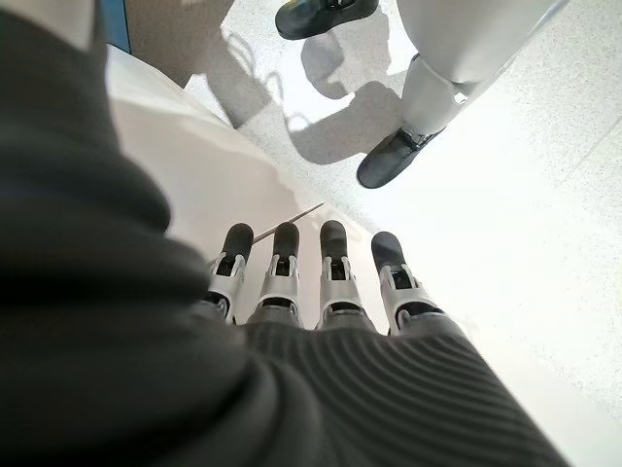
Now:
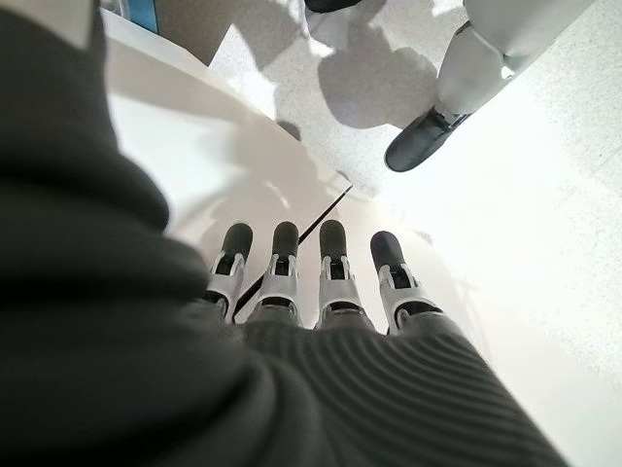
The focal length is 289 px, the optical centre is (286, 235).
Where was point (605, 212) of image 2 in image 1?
[572, 225]
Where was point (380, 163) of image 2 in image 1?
[353, 181]
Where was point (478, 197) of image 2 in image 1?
[450, 212]
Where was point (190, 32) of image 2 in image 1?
[166, 56]
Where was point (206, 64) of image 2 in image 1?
[181, 86]
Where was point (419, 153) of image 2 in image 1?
[389, 170]
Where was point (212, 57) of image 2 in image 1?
[187, 80]
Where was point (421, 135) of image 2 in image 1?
[390, 154]
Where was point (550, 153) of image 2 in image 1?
[514, 169]
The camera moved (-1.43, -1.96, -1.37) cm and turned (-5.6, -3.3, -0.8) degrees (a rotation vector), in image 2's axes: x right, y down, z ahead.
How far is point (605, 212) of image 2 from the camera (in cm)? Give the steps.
In image 1: (572, 225)
Lens distortion: too large to triangulate
Depth by eye ≈ 46.6 cm
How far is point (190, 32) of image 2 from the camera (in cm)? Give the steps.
In image 1: (166, 56)
Lens distortion: small
Without the rotation = (166, 56) rotated by (5.6, 3.3, 0.8) degrees = (180, 17)
Parallax in y = 17 − 32 = -15 px
Pixels from centre = 17 − 235 = -218 px
Depth = (focal length × move down − pixels from centre × move ahead) ÷ parallax = (289 × (-1.96) − (-218) × (-1.37)) ÷ (-15) = (-566.44 − 298.66) ÷ (-15) = -865.1 ÷ (-15) = 57.7 cm
